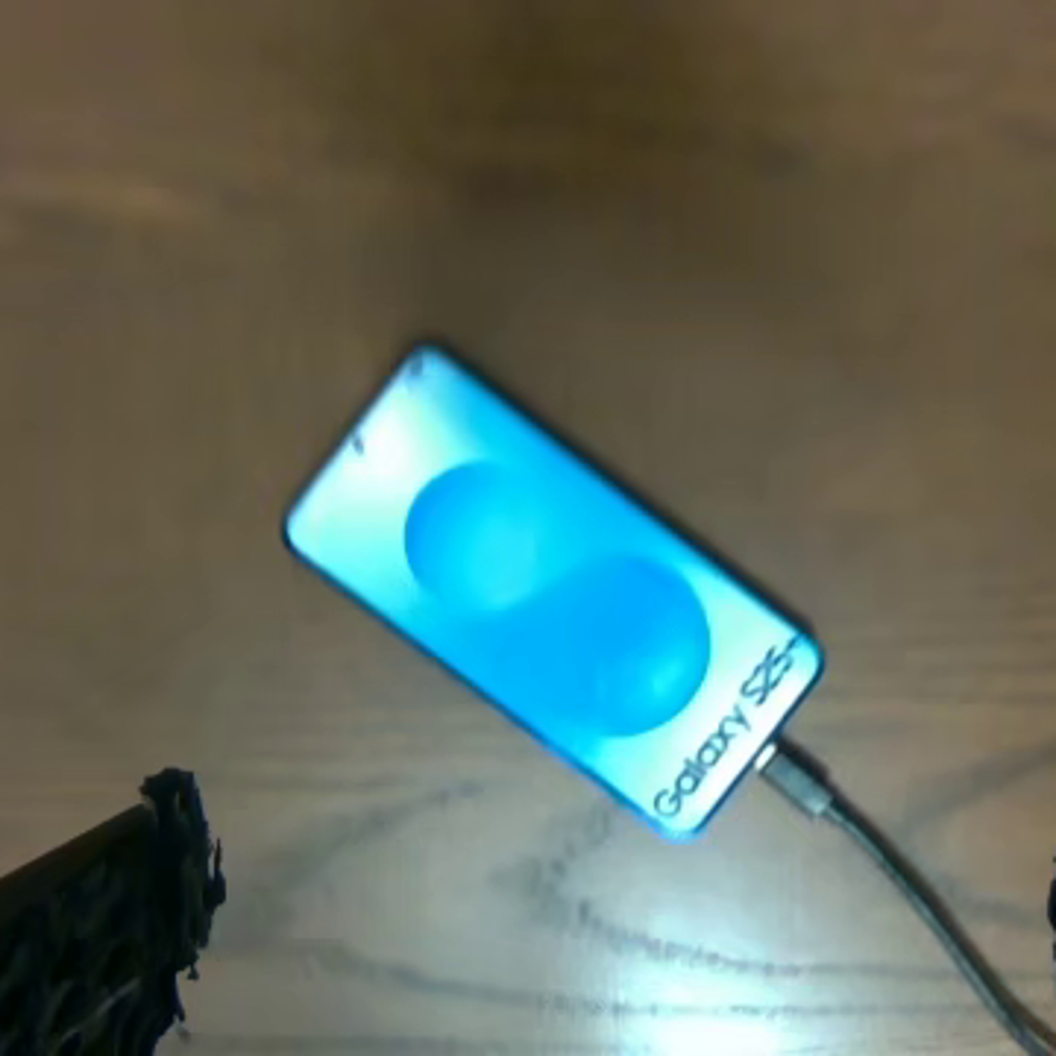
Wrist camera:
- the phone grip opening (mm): 74
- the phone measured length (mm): 155
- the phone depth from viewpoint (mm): 284
